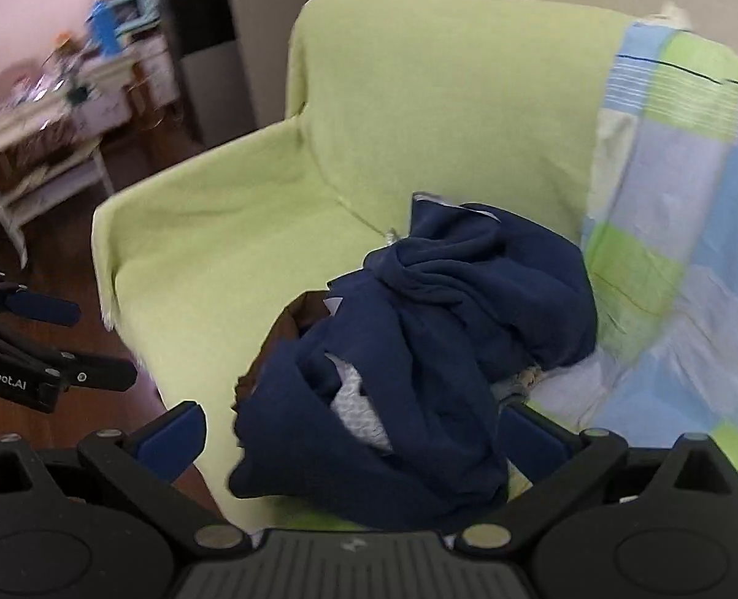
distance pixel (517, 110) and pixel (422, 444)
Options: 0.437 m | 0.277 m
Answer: 0.437 m
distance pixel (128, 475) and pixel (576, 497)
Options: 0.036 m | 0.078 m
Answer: 0.078 m
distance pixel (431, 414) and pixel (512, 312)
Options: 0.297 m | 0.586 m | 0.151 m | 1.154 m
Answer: 0.151 m
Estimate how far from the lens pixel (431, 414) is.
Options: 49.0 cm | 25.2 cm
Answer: 49.0 cm
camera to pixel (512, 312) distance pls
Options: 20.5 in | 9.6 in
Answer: 20.5 in
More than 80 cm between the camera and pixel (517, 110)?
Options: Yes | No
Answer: No
